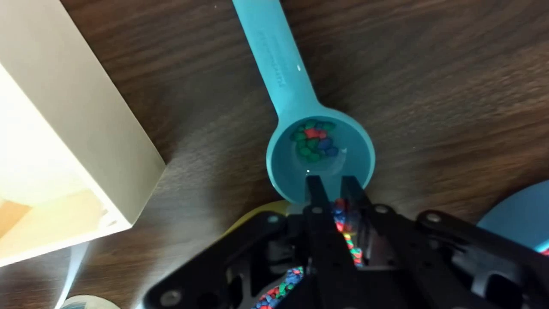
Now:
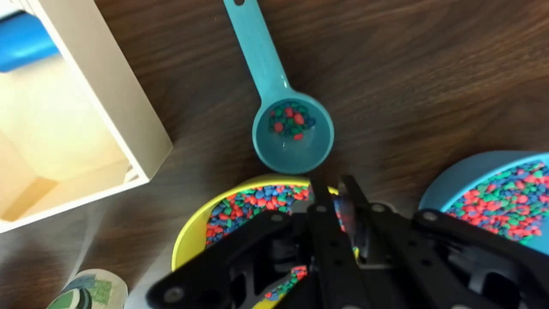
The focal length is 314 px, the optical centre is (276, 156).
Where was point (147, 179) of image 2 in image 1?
[130, 224]
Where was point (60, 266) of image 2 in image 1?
[46, 292]
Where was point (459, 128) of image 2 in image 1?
[532, 147]
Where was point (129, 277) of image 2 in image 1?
[125, 303]
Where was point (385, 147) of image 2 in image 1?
[433, 169]
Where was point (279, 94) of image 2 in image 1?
[302, 110]
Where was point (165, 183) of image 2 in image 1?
[158, 208]
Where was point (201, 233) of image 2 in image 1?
hidden
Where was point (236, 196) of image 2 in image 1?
hidden
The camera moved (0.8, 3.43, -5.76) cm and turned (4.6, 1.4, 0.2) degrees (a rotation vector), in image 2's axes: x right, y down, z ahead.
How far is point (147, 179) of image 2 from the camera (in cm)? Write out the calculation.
Match in image 1: (130, 224)
Lens distortion: small
With the camera's turn undone = (130, 224) rotated by (-4.6, -1.4, -0.2) degrees = (118, 252)
Shift in y = 252 - 179 = 73 px
Pixels from centre = 252 - 156 = 96 px
Depth = (focal length * move down - pixels from centre * move ahead) / shift = (314 * 3.43 - 96 * (-5.76)) / 73 = (1077.02 - (-552.96)) / 73 = 1629.98 / 73 = 22.3 cm
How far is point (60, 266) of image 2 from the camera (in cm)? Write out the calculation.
Match in image 1: (46, 292)
Lens distortion: small
With the camera's turn undone = (46, 292) rotated by (-4.6, -1.4, -0.2) degrees = (25, 327)
Shift in y = 327 - 266 = 61 px
Pixels from centre = 327 - 156 = 171 px
Depth = (focal length * move down - pixels from centre * move ahead) / shift = (314 * 3.43 - 171 * (-5.76)) / 61 = (1077.02 - (-984.96)) / 61 = 2061.98 / 61 = 33.8 cm
